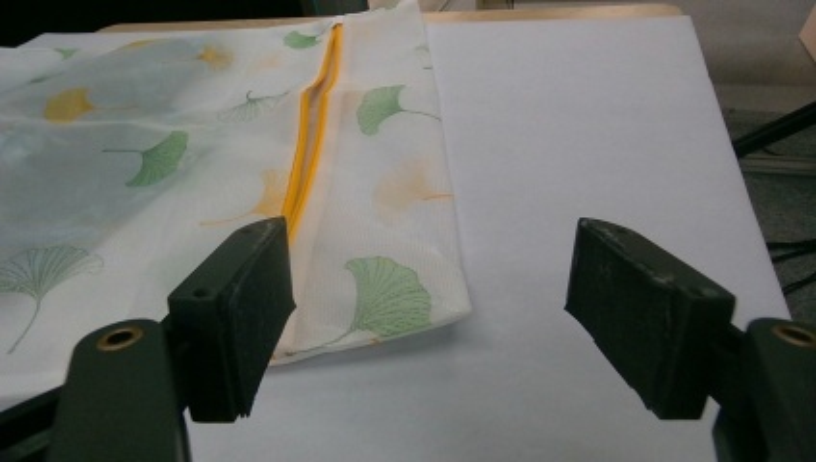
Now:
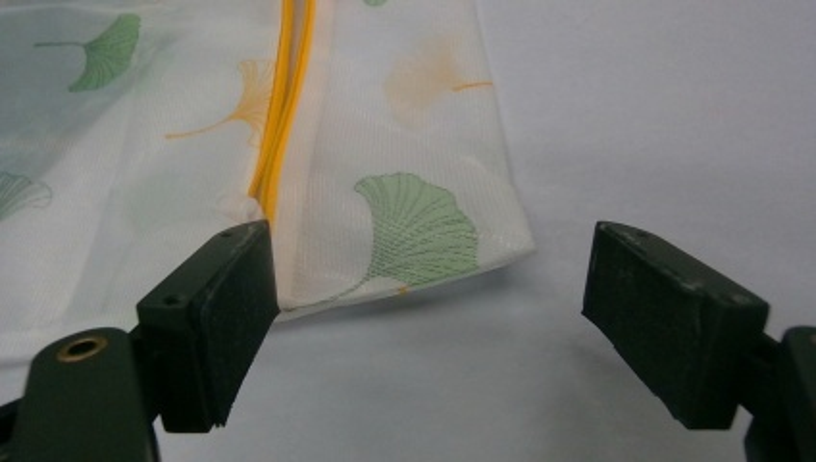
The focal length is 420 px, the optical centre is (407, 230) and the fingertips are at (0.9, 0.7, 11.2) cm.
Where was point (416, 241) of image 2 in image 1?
[387, 304]
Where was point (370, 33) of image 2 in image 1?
[364, 155]
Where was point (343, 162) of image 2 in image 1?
[338, 248]
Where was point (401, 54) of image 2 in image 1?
[386, 171]
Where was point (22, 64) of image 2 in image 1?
[89, 164]
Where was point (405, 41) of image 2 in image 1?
[390, 162]
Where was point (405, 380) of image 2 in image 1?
[376, 410]
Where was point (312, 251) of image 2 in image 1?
[312, 310]
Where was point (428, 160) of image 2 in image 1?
[401, 249]
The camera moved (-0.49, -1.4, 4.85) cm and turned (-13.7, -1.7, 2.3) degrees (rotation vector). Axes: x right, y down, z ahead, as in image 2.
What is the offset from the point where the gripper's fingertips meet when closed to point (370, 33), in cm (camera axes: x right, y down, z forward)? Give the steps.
In image 1: (364, 155)
Lens distortion: small, but the parallax is too slight for a reliable depth
Estimated depth ≈ 19.8 cm
Right of the camera = (x − centre x) × depth / focal length = (370 − 407) × 19.8 / 420 = -1.7 cm
Down from the camera = (y − centre y) × depth / focal length = (33 − 230) × 19.8 / 420 = -9.3 cm
From the fingertips = (right, down, depth) − fingertips = (-1.7, -9.3, 19.8) − (0.9, 0.7, 11.2) = (-2.6, -10.0, 8.6) cm
Between the fingers? no
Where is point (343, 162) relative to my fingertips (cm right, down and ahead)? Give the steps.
In image 1: (338, 248)
Lens distortion: small
With the camera's turn undone = (338, 248) rotated by (13.7, 1.7, -2.3) degrees = (348, 149)
Disparity in y = 149 − 162 = -13 px
Pixels from centre = 149 − 230 = -81 px
Depth = (focal length × move down − pixels from centre × move ahead) / disparity = (420 × (-1.4) − (-81) × 4.85) / (-13) = (-588 − (-392.85)) / (-13) = -195.15 / (-13) = 15.0 cm
Right of the camera = (x − centre x) × depth / focal length = (343 − 407) × 15.0 / 420 = -2.3 cm
Down from the camera = (y − centre y) × depth / focal length = (162 − 230) × 15.0 / 420 = -2.4 cm
From the fingertips = (right, down, depth) − fingertips = (-2.3, -2.4, 15.0) − (0.9, 0.7, 11.2) = (-3.2, -3.1, 3.8) cm
Between the fingers? no
